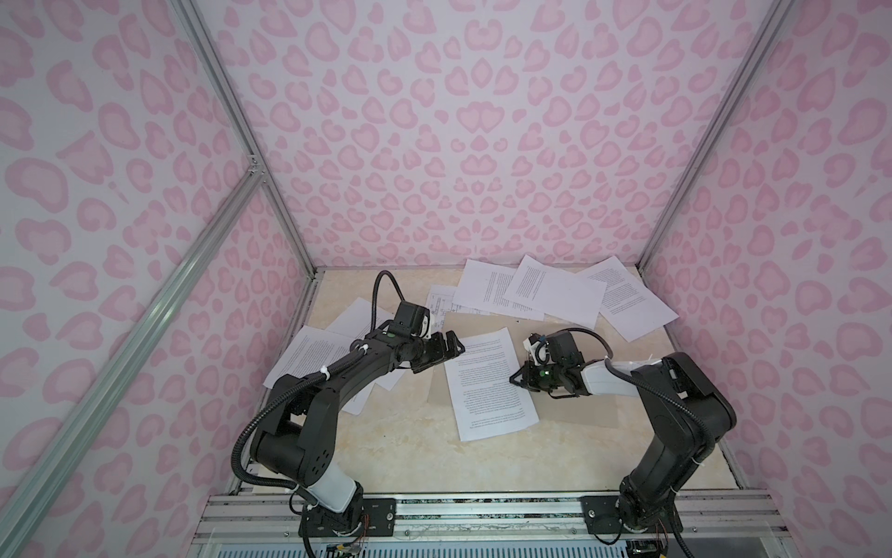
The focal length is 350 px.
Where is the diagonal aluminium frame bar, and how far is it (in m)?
(234, 199), 0.842 m
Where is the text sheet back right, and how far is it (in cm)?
(629, 302), 112.5 cm
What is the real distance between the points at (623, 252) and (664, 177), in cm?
29.1
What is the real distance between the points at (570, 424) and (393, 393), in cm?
46.6
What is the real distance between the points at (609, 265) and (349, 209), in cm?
90.1
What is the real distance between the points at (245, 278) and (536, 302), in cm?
85.0
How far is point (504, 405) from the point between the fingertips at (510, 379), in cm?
7.5
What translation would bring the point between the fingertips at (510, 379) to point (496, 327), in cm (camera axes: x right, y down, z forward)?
-2.7, -13.5, 10.7
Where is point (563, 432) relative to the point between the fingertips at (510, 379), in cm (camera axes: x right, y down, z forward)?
11.8, 11.0, -8.7
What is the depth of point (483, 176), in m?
1.010
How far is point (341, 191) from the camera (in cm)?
104.4
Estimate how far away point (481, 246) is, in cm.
120.3
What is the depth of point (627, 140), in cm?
92.7
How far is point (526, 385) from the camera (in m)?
0.847
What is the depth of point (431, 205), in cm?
107.7
